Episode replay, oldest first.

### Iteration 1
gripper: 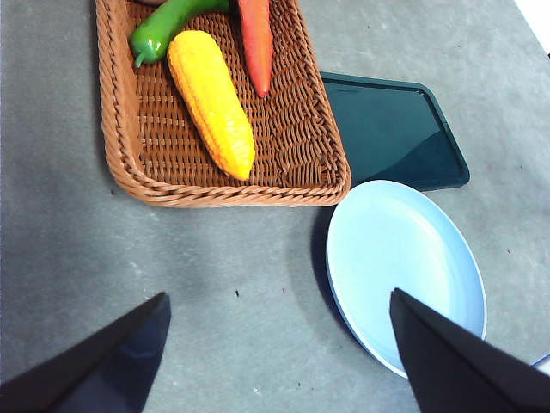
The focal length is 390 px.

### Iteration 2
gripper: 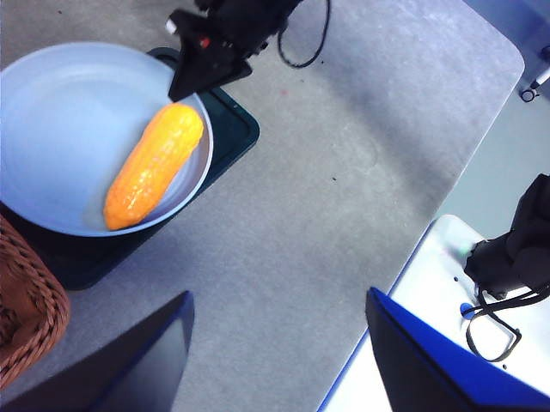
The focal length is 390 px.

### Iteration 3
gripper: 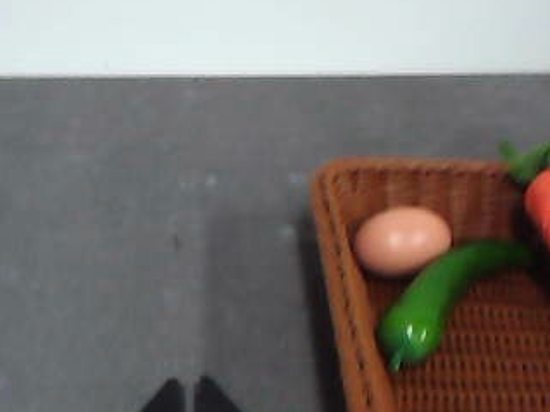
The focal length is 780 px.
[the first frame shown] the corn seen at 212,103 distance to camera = 12 in
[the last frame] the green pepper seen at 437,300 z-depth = 17 in
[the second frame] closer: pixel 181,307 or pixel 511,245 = pixel 181,307
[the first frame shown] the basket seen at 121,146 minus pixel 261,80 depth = -5 in
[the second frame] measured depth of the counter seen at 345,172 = 19 in
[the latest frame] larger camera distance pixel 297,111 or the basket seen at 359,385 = pixel 297,111
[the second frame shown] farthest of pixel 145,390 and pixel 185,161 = pixel 185,161
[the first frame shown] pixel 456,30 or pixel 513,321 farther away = pixel 456,30
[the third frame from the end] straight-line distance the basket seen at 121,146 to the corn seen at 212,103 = 4 in
